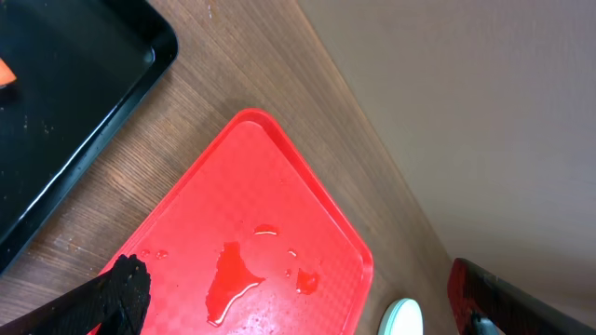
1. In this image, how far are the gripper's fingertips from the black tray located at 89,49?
My estimate: 286 millimetres.
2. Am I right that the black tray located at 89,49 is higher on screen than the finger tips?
Yes.
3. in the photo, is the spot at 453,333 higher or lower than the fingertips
The spot at 453,333 is lower in the photo.
